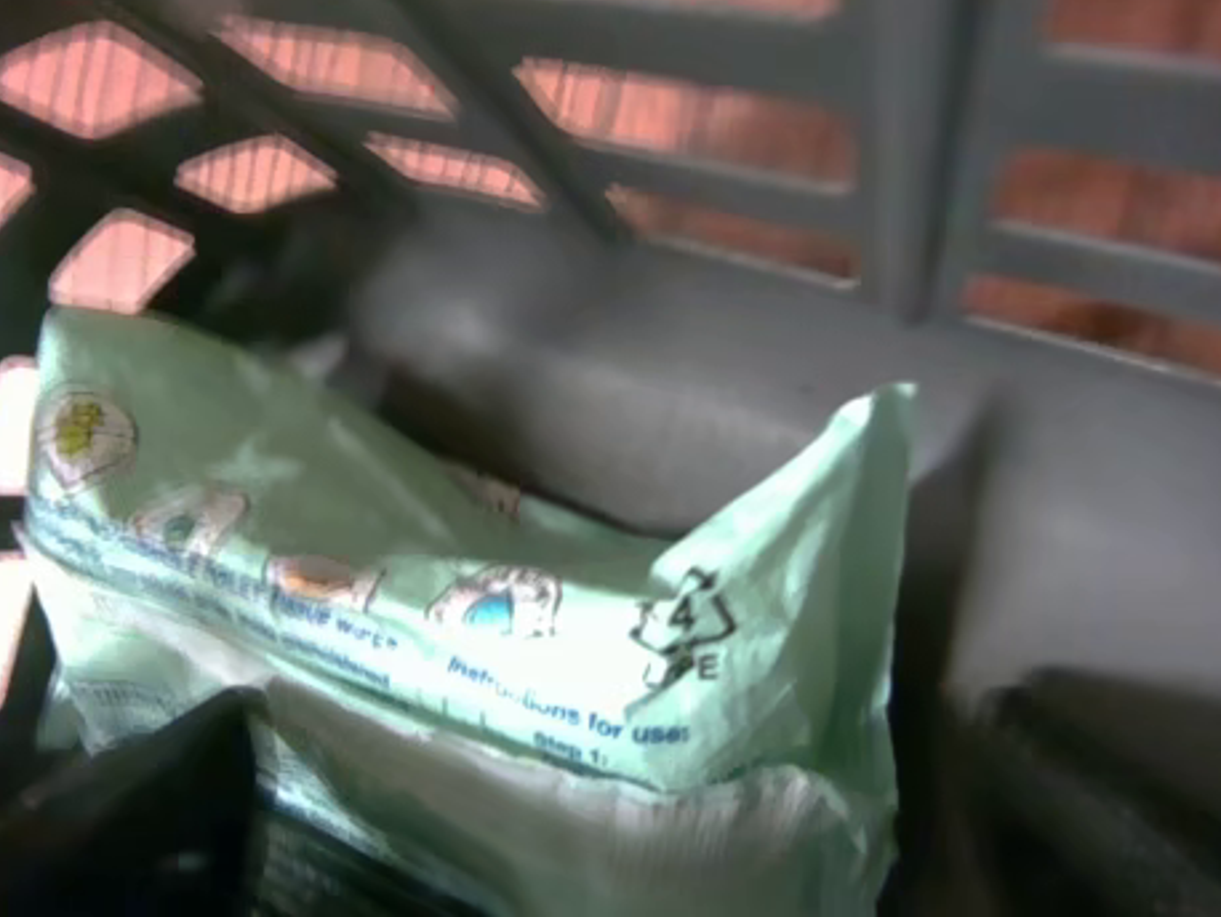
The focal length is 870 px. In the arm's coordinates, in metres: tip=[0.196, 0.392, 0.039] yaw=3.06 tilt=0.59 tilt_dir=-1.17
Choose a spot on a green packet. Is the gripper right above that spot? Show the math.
Green packet: at (662, 662)
Spot straight below the gripper: (603, 744)
Gap right in the picture ≈ 0.012 m
Gap up in the picture ≈ 0.014 m
Picture right, in the arm's axes = (cos(yaw), sin(yaw)) = (cos(3.06), sin(3.06)) = (-0.997, 0.082)
Picture up, in the arm's axes = (-sin(yaw), cos(yaw)) = (-0.082, -0.997)
Move = gap right × picture right + gap up × picture up = 0.012 × (-0.997, 0.082) + 0.014 × (-0.082, -0.997) = (-0.013, -0.013) m
Goal = tip + move = (0.196, 0.392) + (-0.013, -0.013) = (0.183, 0.379) m
Length of the move = √((-0.013)² + (-0.013)²) = 0.018 m
Lined up (within 0.02 m)? 0.018 < 0.02, so yes
